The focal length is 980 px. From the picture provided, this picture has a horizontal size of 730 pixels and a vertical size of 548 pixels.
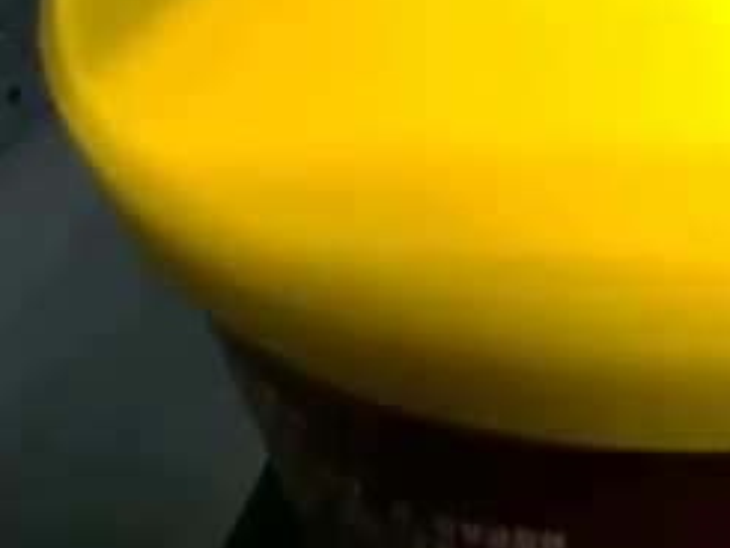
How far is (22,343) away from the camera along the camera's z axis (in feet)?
1.012

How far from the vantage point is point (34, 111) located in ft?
1.293

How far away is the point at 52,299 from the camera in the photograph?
321mm

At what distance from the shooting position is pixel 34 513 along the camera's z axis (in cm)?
27.1

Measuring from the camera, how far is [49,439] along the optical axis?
28.5 centimetres
